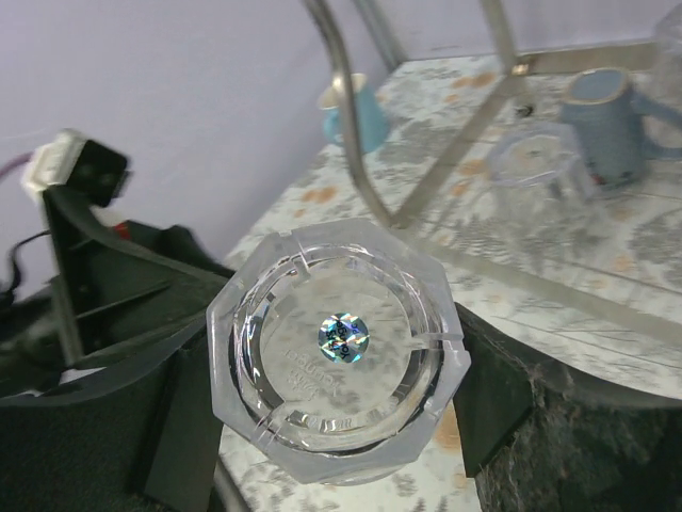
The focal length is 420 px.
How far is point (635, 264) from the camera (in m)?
0.35
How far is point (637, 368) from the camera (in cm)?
30.7
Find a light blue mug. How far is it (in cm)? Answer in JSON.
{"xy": [373, 123], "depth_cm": 65.5}
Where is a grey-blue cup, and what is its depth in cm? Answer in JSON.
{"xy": [602, 104], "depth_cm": 30.0}
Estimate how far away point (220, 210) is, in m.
0.74
